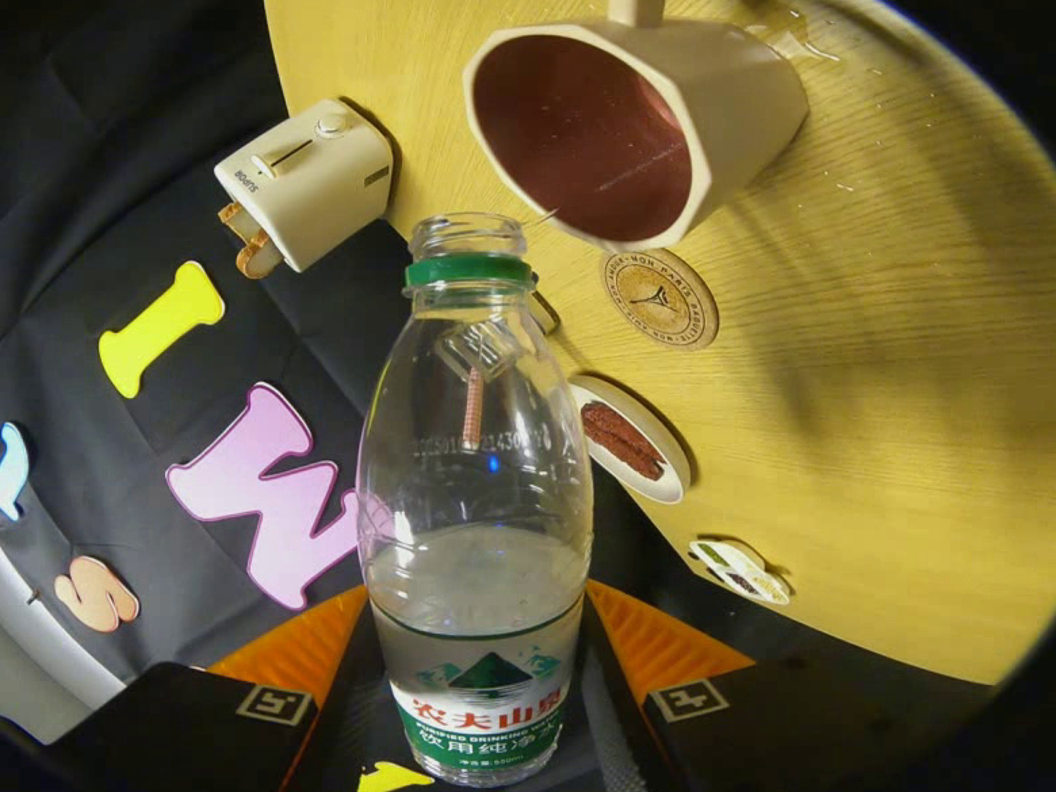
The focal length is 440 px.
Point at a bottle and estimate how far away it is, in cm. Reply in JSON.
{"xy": [477, 497], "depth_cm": 9.1}
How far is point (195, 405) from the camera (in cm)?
63.3
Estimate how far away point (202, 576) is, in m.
0.62
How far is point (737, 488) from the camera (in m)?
0.38
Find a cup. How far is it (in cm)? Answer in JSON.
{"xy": [632, 130], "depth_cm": 14.6}
